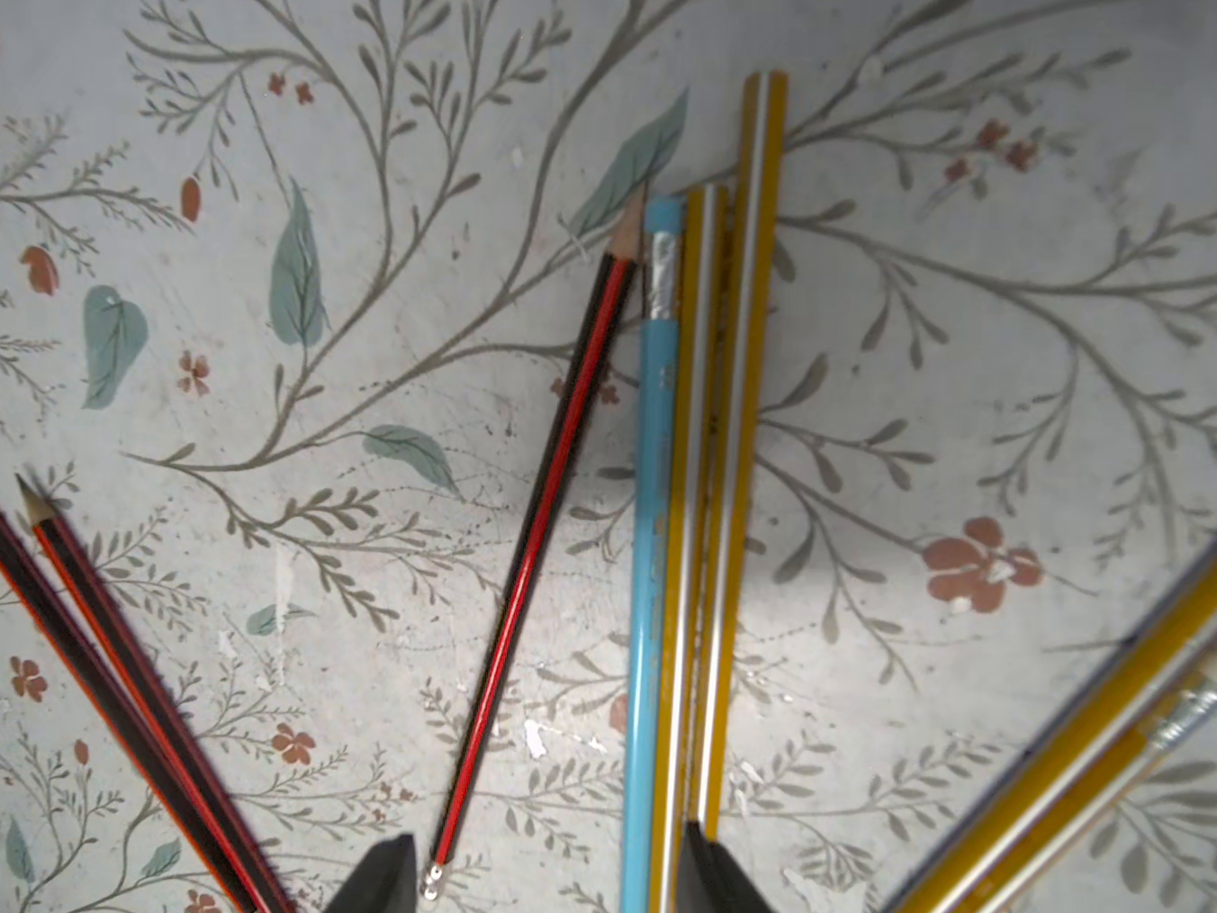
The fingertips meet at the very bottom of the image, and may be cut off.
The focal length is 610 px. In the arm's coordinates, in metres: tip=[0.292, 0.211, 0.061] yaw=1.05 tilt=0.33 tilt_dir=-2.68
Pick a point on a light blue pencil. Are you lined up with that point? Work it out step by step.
Light blue pencil: at (649, 608)
Going straight down, the gripper lands at: (620, 686)
Gap right in the picture: about 0.007 m
Gap up in the picture: about 0.021 m
Picture right, in the arm's axes = (cos(yaw), sin(yaw)) = (cos(1.05), sin(1.05)) = (0.498, 0.867)
Picture up, in the arm's axes = (-sin(yaw), cos(yaw)) = (-0.867, 0.498)
Move = gap right * picture right + gap up * picture up = 0.007 * (0.498, 0.867) + 0.021 * (-0.867, 0.498) = (-0.015, 0.017) m
Goal = tip + move = (0.292, 0.211) + (-0.015, 0.017) = (0.277, 0.228) m
Length of the move = sqrt((-0.015)^2 + 0.017^2) = 0.023 m
Lined up (within 0.02 m)? 0.023 >= 0.02, so no
